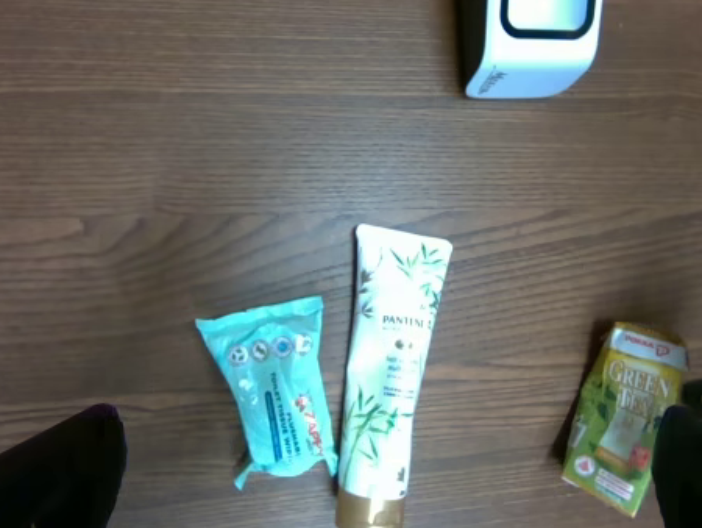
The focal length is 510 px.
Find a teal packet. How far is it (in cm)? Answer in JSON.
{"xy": [262, 339], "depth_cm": 34.4}
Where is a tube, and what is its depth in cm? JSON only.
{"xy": [401, 258], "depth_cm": 37.4}
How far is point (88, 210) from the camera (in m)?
0.349
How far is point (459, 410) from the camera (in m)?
0.400
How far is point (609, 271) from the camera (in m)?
0.433
